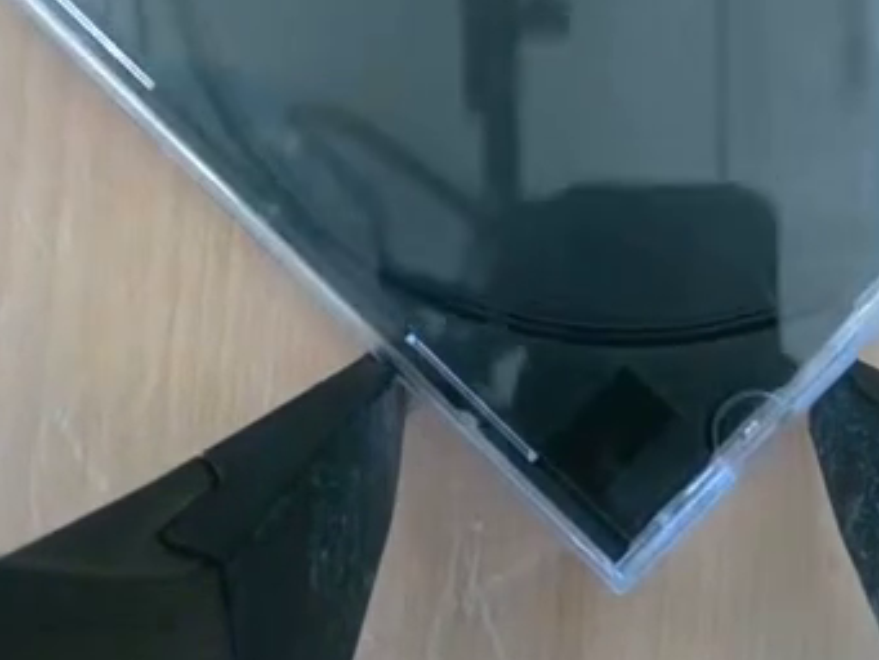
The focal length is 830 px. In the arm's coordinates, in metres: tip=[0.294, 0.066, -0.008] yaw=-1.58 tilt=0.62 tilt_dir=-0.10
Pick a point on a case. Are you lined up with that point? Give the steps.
Case: pixel (617, 76)
Where the gripper would land if lowered vertically: (604, 411)
Gap right in the picture ≈ 0.002 m
Gap up in the picture ≈ 0.045 m
Picture right, in the arm's axes = (cos(yaw), sin(yaw)) = (cos(-1.58), sin(-1.58)) = (-0.009, -1.000)
Picture up, in the arm's axes = (-sin(yaw), cos(yaw)) = (1.000, -0.009)
Move = gap right * picture right + gap up * picture up = 0.002 * (-0.009, -1.000) + 0.045 * (1.000, -0.009) = (0.045, -0.002) m
Goal = tip + move = (0.294, 0.066) + (0.045, -0.002) = (0.339, 0.064) m
Length of the move = sqrt(0.045^2 + (-0.002)^2) = 0.045 m
Lined up (within 0.02 m)? 0.045 >= 0.02, so no
